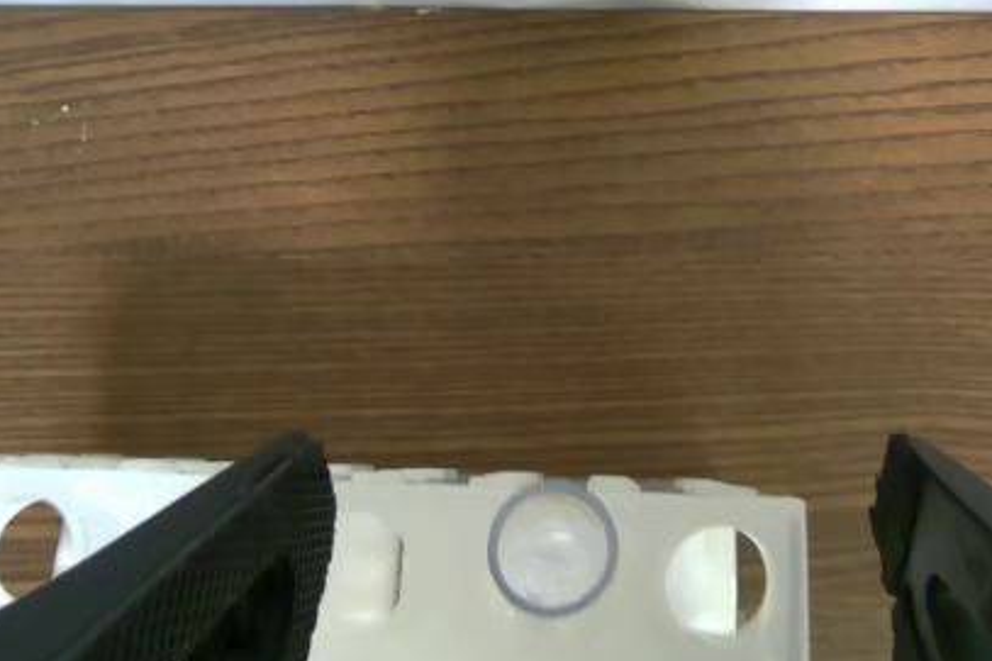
What's the approach distance from the fingertips to the rack located at 630,508? No need to be exact.
=> 1 inch
